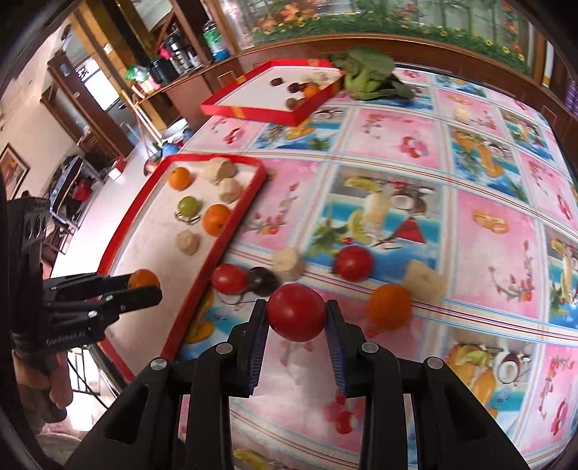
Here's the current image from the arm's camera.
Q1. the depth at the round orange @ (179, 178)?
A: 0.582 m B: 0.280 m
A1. B

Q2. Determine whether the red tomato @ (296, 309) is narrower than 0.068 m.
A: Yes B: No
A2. A

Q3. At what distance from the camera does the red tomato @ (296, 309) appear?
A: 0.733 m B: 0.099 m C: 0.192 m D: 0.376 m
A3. B

